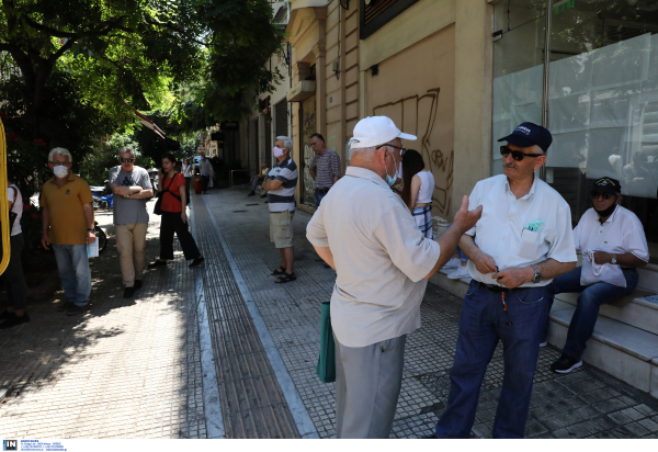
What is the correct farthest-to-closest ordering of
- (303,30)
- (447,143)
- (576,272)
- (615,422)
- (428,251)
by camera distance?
(303,30) → (447,143) → (576,272) → (615,422) → (428,251)

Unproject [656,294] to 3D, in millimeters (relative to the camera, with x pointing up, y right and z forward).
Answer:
(-591, 2824, 4082)

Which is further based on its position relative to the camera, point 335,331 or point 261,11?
point 261,11

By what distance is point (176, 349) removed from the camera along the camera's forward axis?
4453 mm

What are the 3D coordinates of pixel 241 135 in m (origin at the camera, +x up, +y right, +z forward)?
(5.73, -5.52, 29.97)

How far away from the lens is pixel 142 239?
6430mm

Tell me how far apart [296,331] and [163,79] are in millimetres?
9413

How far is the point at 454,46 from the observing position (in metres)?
6.79

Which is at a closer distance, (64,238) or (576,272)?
(576,272)

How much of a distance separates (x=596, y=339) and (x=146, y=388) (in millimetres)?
3562

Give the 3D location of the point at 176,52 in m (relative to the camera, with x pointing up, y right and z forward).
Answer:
(2.63, -2.31, 7.16)

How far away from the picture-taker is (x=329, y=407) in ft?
11.1

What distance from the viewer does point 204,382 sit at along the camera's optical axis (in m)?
3.77

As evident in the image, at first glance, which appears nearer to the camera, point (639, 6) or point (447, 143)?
point (639, 6)

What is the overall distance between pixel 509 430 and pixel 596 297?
1636 millimetres

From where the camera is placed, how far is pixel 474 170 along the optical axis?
20.7 ft

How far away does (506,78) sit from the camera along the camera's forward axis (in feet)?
19.7

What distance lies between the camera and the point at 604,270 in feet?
12.7

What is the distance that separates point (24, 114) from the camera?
7.81 meters

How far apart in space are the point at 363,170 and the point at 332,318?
0.73 meters

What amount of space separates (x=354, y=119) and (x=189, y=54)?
4023mm

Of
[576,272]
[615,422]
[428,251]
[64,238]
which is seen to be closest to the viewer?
[428,251]

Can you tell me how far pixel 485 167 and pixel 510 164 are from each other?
3701 mm
